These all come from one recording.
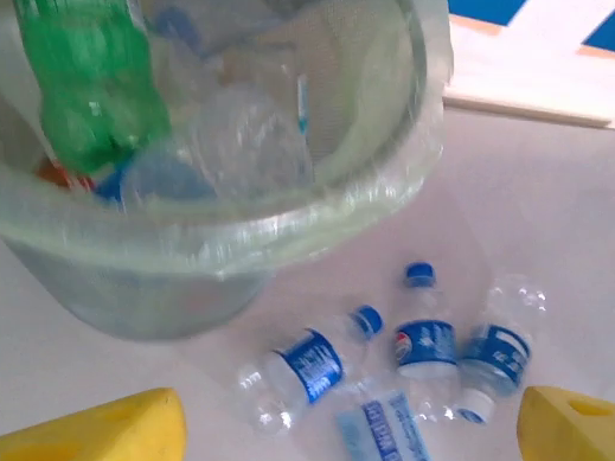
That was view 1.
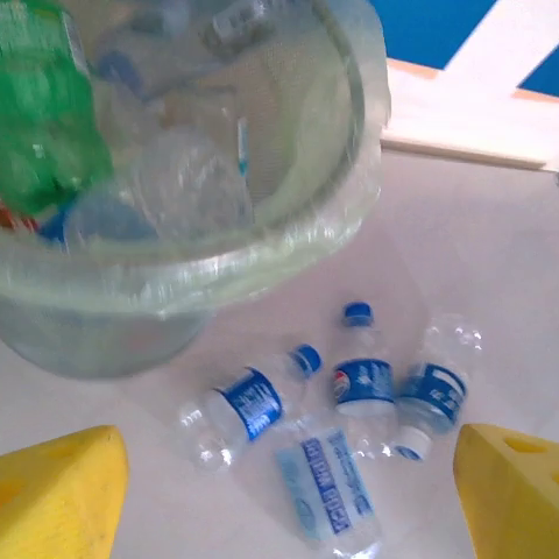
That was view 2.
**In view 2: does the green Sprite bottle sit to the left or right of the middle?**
left

